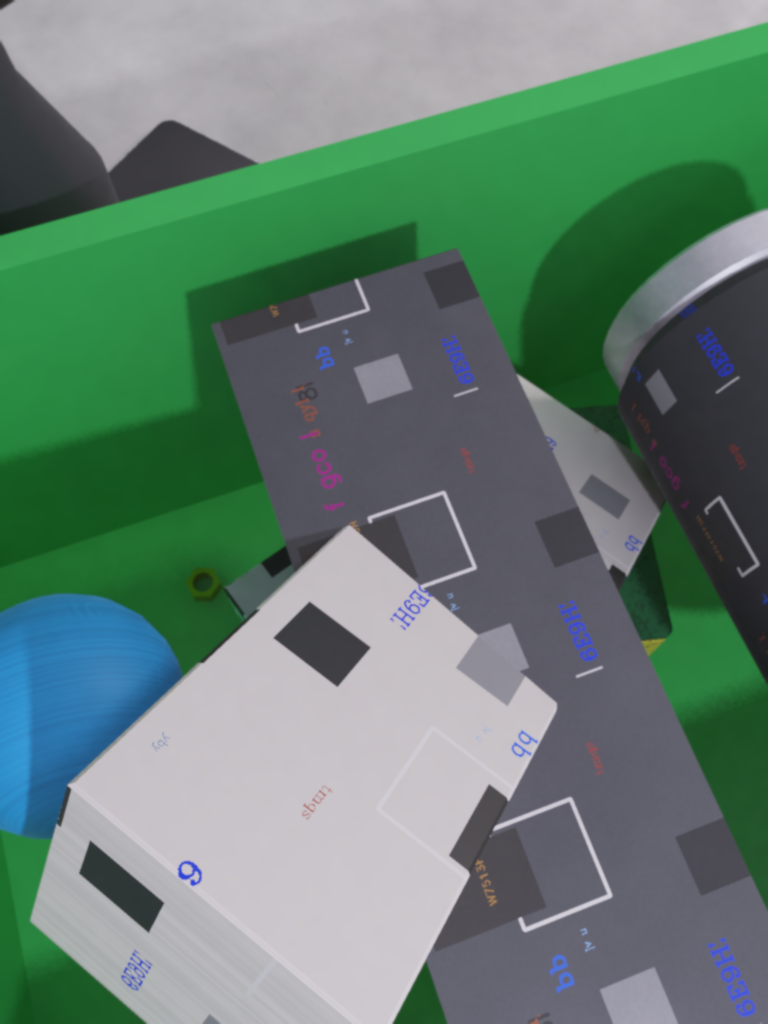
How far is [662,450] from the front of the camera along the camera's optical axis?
25.5 cm

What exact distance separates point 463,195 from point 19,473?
0.616 feet

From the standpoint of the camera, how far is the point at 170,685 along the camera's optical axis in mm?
217

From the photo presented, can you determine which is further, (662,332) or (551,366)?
(551,366)

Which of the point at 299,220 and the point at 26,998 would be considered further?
the point at 26,998

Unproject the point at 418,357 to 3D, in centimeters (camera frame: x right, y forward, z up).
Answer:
(0.9, 23.7, 4.1)

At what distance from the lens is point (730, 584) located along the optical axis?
0.242 metres

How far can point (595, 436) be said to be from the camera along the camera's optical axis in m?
0.294

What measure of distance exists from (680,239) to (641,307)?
11.1 cm

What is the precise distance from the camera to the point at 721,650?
366mm

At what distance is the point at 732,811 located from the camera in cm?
34.1

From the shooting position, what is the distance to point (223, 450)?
0.365m

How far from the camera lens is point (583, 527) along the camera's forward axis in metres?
0.220

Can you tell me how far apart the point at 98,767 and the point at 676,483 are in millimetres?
174

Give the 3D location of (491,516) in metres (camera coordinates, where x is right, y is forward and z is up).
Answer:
(0.027, 0.221, -0.001)

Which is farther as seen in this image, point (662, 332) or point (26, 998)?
point (26, 998)

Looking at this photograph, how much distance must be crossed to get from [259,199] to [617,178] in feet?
0.415
